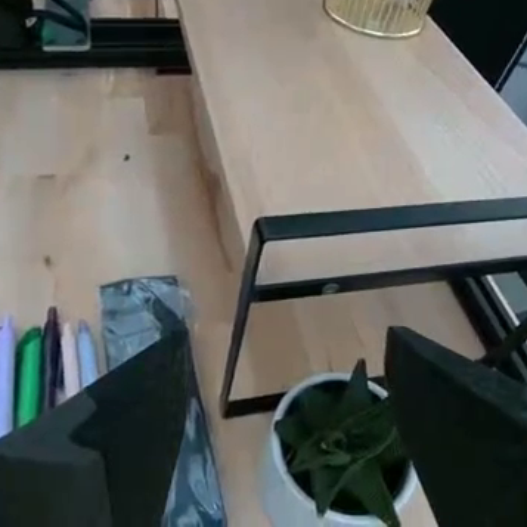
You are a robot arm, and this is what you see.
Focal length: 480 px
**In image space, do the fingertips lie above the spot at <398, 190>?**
No

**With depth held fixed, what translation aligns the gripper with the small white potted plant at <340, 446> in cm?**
Right: 3.5 centimeters and down: 10.4 centimeters

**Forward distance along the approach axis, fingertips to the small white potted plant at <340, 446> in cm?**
8.5 centimeters

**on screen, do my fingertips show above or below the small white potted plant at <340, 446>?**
Above

